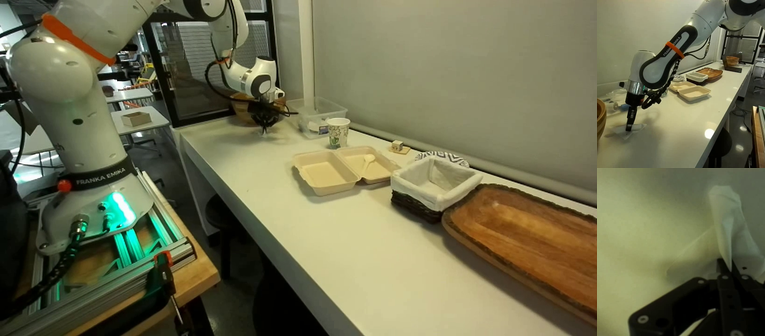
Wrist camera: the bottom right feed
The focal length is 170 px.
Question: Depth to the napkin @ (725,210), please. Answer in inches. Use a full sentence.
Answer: From where the picture was taken, the napkin @ (725,210) is about 5.2 in away.

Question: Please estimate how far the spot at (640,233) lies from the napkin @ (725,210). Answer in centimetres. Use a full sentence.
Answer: The spot at (640,233) and the napkin @ (725,210) are 6.9 cm apart.

